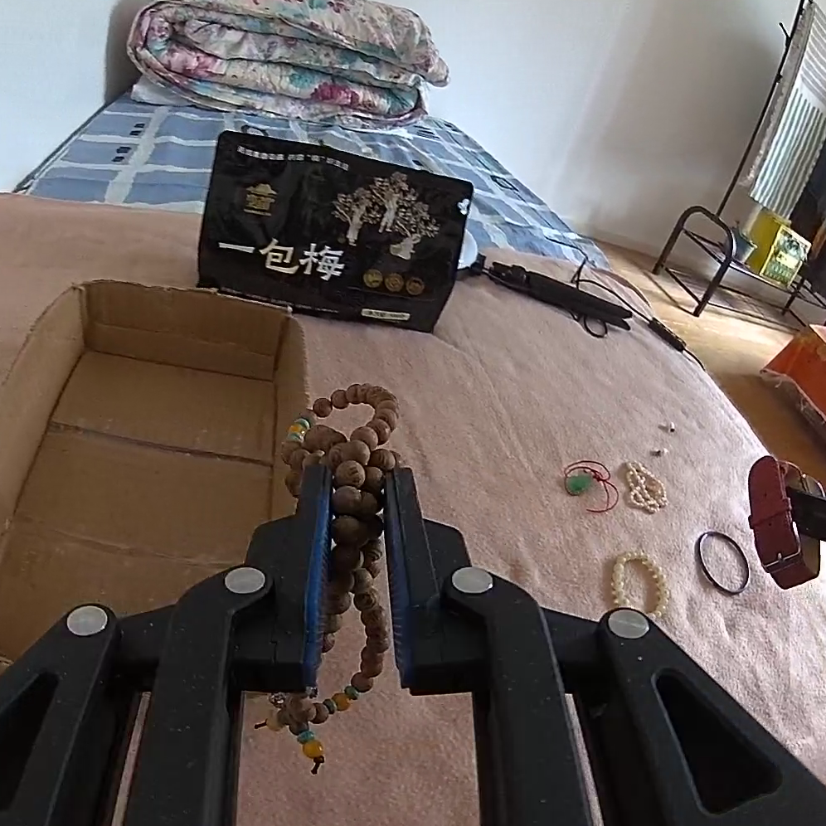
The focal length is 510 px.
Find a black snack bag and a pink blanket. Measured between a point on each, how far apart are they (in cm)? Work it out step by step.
Black snack bag: at (308, 226), depth ≈ 43.1 cm
Pink blanket: at (507, 395), depth ≈ 44.8 cm
Offset in the image plane ≈ 22.9 cm
Depth offset = 44.8 - 43.1 = 1.7 cm
Distance = √(offset in the image plane² + depth offset²) = √(22.9² + 1.7²) = 23.0 cm
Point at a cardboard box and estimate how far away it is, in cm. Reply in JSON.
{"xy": [119, 473], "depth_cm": 27.8}
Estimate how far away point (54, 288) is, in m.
0.40
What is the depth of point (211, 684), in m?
0.05
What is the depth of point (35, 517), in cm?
23.6
